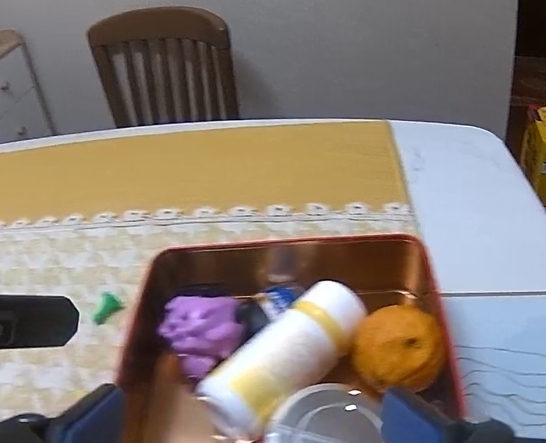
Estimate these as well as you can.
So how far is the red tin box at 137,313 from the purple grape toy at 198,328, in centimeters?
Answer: 3.9 cm.
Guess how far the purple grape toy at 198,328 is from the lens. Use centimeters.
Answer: 29.9 cm.
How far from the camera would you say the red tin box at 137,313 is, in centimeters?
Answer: 29.7 cm.
